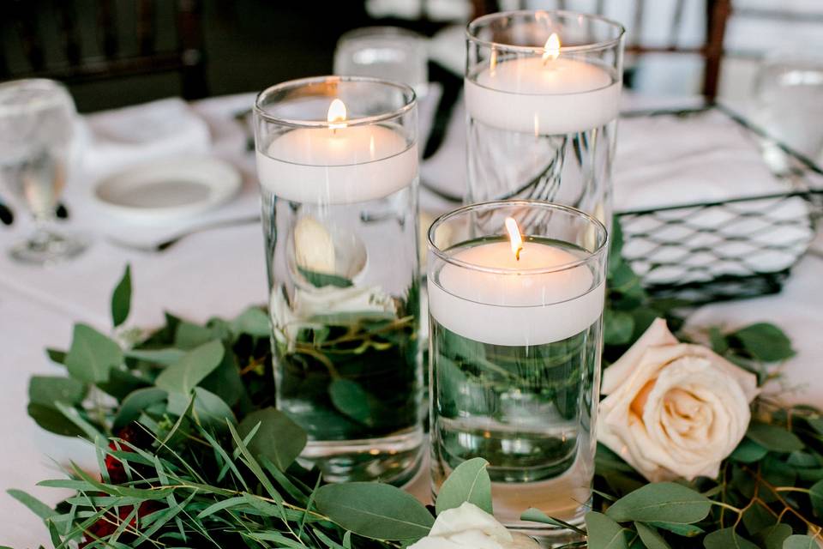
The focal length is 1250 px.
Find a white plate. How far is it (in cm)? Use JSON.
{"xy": [168, 190], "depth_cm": 110.1}
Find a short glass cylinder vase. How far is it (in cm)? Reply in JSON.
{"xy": [344, 268], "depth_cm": 65.0}
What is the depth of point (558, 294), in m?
0.567
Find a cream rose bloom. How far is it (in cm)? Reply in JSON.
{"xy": [673, 407], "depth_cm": 66.1}
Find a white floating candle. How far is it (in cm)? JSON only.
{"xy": [515, 295], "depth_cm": 56.5}
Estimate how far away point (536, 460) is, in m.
0.610
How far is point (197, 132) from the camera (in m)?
1.175
